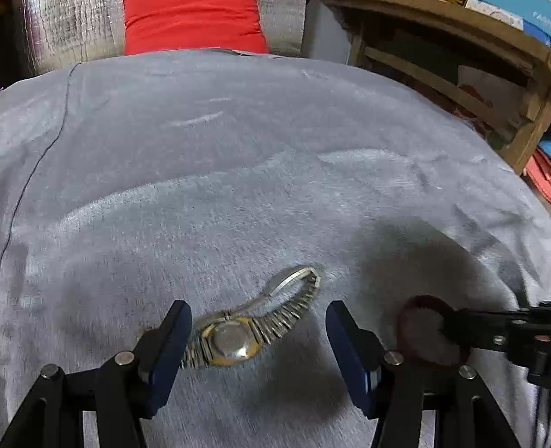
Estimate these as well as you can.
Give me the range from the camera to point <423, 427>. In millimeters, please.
94 millimeters.

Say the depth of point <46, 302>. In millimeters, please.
126 millimeters.

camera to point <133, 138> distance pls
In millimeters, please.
259 millimeters.

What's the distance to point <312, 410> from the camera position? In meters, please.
0.102 meters.

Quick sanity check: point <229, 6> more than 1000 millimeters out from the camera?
No.

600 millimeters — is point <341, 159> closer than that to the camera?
Yes.

